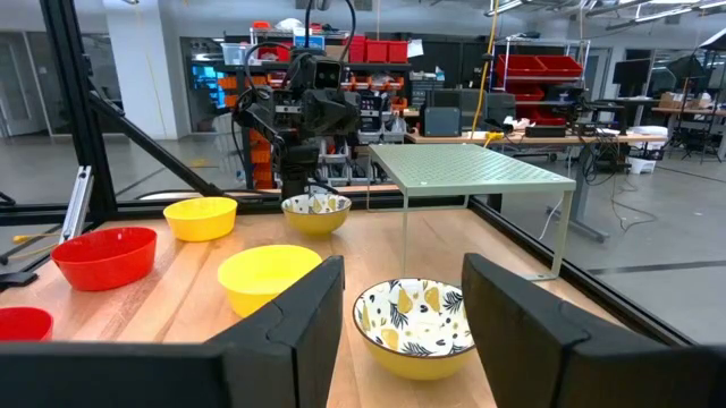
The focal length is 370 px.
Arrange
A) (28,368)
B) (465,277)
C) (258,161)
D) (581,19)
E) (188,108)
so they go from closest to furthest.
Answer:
1. (28,368)
2. (465,277)
3. (258,161)
4. (581,19)
5. (188,108)

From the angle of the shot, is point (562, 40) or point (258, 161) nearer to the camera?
point (258, 161)

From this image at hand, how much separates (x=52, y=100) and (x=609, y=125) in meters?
6.390

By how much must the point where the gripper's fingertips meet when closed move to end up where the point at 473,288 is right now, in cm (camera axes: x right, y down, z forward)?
(1.8, 0.3, -1.5)

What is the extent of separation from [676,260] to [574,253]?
62.7cm

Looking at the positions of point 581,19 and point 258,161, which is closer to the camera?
point 258,161

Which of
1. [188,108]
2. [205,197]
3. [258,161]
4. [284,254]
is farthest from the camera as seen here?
[188,108]

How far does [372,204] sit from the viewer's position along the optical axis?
775 mm

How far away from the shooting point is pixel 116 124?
0.648m

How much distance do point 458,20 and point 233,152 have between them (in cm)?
327.8

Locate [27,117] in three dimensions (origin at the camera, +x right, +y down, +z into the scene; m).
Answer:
(-4.405, -1.162, 4.758)

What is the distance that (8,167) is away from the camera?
3747 millimetres

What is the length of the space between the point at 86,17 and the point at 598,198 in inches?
245.62

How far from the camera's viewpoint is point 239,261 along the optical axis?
1.519 ft

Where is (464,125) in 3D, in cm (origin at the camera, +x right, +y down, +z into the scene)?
(67.6, -54.2, 245.9)

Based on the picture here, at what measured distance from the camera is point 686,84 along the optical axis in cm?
412.6

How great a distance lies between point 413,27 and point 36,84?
4.890 meters

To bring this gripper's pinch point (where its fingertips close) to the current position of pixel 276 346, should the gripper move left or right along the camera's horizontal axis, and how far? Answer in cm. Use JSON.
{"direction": "left", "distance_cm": 2.4}

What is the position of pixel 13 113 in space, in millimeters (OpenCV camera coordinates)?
(-4488, -1178, 4649)

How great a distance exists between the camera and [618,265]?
2.328 m

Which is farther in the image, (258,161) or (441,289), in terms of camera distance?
(258,161)

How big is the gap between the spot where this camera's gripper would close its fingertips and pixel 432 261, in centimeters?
45.2

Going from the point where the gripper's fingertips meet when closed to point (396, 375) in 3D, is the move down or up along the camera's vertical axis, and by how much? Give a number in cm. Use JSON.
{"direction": "down", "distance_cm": 13.4}

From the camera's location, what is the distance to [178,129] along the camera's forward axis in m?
4.866

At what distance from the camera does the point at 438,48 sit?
4.355m

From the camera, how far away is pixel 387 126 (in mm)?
2372

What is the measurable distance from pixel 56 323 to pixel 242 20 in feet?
16.412
